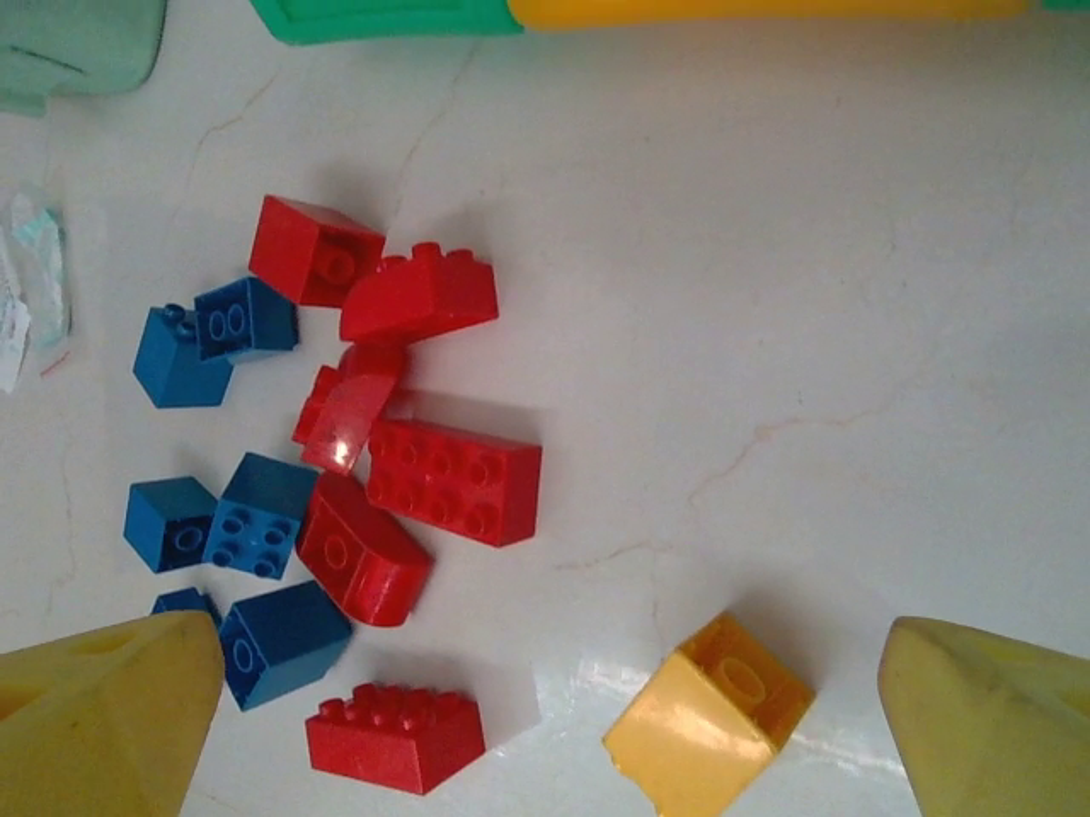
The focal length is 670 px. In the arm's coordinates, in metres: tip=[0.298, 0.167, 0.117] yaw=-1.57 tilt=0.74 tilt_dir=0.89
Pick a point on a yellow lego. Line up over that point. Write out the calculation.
Yellow lego: pixel (707, 715)
Going straight down, the gripper lands at: (776, 526)
Offset right in the picture ≈ -0.006 m
Offset up in the picture ≈ -0.041 m
Picture right, in the arm's axes = (cos(yaw), sin(yaw)) = (cos(-1.57), sin(-1.57)) = (0.001, -1.000)
Picture up, in the arm's axes = (-sin(yaw), cos(yaw)) = (1.000, 0.001)
Move = offset right · picture right + offset up · picture up = -0.006 · (0.001, -1.000) + (-0.041) · (1.000, 0.001) = (-0.041, 0.006) m
New position = tip + move = (0.298, 0.167) + (-0.041, 0.006) = (0.257, 0.173) m
Length of the move = √((-0.041)² + 0.006²) = 0.041 m
Lined up before the move (within 0.02 m)? 0.041 ≥ 0.02, so no
